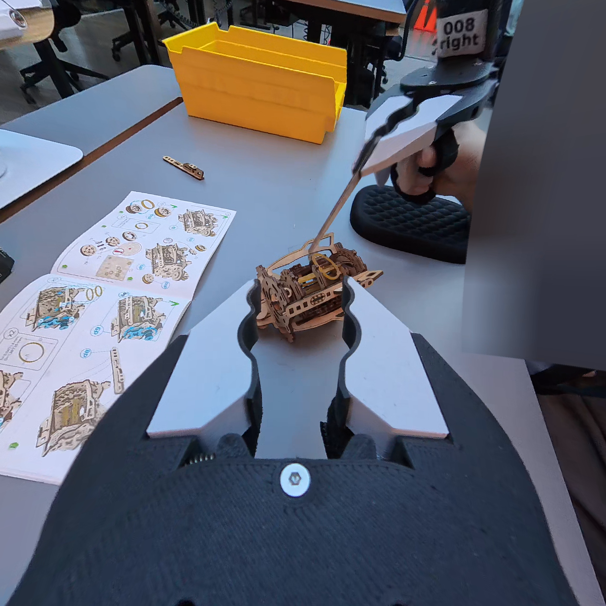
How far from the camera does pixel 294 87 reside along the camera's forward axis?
0.415m

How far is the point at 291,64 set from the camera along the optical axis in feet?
1.788

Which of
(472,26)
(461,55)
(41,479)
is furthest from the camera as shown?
(461,55)

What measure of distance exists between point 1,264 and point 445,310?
1.465 ft

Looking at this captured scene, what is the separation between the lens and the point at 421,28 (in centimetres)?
485.6

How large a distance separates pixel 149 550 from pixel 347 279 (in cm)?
11.3

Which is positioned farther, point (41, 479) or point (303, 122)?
point (303, 122)

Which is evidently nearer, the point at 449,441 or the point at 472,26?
the point at 449,441

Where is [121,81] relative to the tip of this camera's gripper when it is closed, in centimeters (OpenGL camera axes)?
(-39.1, 46.3, -39.5)

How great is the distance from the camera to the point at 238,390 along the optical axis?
2.86 inches

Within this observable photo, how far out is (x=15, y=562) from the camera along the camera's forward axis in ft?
0.465

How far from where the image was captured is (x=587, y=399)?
0.793 feet

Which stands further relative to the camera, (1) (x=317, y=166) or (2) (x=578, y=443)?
(1) (x=317, y=166)

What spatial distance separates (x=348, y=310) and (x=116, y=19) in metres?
5.747

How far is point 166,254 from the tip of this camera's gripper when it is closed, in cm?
19.7

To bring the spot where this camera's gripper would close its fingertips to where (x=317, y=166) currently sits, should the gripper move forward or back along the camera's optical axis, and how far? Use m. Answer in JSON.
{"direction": "forward", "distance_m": 0.287}

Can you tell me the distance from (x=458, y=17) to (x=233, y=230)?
279mm

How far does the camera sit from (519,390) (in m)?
0.239

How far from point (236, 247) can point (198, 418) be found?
0.862 feet

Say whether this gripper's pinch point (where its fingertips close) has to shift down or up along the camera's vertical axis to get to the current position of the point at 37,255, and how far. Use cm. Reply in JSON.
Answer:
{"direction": "up", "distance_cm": 3.5}

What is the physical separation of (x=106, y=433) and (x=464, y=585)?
0.253 feet

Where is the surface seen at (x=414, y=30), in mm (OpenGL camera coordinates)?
(2148, 5254, -4896)

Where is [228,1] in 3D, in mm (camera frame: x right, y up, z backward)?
(-980, 3939, -3325)

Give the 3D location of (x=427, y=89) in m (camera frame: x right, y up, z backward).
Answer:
(0.108, 0.185, -0.220)

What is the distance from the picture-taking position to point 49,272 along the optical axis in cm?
25.3

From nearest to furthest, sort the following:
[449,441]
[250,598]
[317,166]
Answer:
[250,598], [449,441], [317,166]

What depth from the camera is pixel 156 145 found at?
0.414 meters
